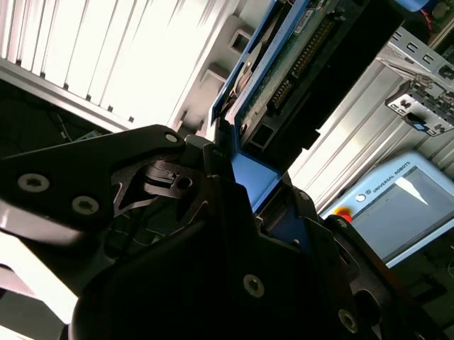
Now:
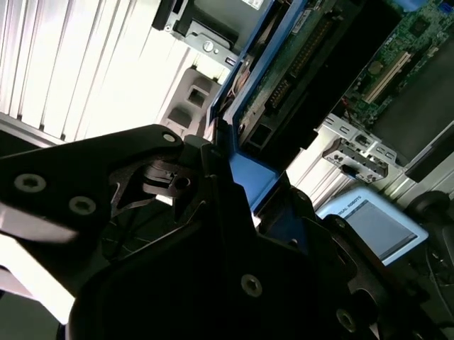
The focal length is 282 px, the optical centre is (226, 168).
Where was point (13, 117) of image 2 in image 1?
[36, 74]
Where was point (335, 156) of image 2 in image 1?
[402, 102]
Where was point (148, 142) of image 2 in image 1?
on the gripper
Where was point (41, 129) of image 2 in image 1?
[65, 89]
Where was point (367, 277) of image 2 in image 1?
on the gripper
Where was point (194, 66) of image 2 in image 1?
[237, 12]
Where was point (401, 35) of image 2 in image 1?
out of view
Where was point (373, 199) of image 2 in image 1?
[423, 165]
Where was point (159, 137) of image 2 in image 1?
on the gripper
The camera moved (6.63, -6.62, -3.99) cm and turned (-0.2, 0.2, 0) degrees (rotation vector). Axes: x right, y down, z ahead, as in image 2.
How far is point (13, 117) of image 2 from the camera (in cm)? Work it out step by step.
In image 1: (36, 74)
Lens distortion: small
Without the rotation = (36, 74) rotated by (0.2, -0.2, 0) degrees = (34, 73)
Parallax in y = 73 − 117 = -44 px
Pixels from centre = 73 − 168 = -95 px
Depth = (focal length × move down − pixels from centre × move ahead) / parallax = (282 × (-6.62) − (-95) × (-3.99)) / (-44) = (-1866.84 − 379.05) / (-44) = -2245.89 / (-44) = 51.0 cm
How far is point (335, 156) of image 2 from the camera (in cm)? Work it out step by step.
In image 1: (402, 102)
Lens distortion: small
Without the rotation = (402, 102) rotated by (0.2, -0.2, 0) degrees = (401, 101)
Parallax in x = 401 − 335 = 66 px
Pixels from centre = 401 − 226 = 175 px
Depth = (focal length × move right − pixels from centre × move ahead) / parallax = (282 × 6.63 − 175 × (-3.99)) / 66 = (1869.66 − (-698.25)) / 66 = 2567.91 / 66 = 38.9 cm
